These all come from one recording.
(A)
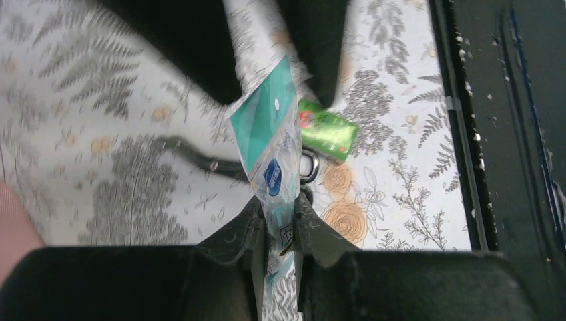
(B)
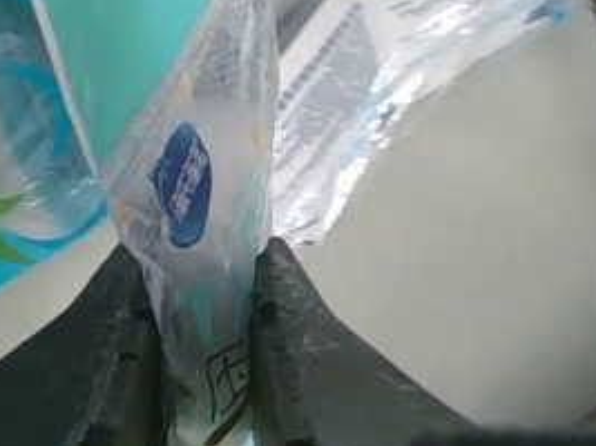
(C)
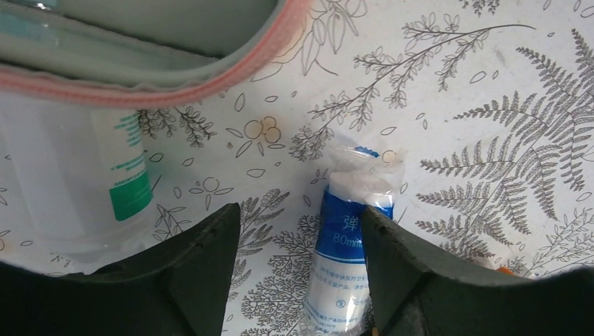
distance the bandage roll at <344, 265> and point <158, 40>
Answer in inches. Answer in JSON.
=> {"result_in": 5.3}
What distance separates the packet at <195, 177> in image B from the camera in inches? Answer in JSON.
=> {"result_in": 4.4}
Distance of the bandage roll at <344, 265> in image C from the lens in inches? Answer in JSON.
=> {"result_in": 6.1}
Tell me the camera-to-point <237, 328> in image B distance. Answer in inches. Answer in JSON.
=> {"result_in": 4.9}
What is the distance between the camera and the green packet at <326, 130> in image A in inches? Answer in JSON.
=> {"result_in": 9.7}
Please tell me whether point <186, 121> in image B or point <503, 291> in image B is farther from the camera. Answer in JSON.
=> {"result": "point <503, 291> in image B"}
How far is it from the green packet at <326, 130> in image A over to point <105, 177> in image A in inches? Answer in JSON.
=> {"result_in": 7.7}
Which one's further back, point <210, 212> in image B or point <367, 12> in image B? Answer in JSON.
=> {"result": "point <367, 12> in image B"}
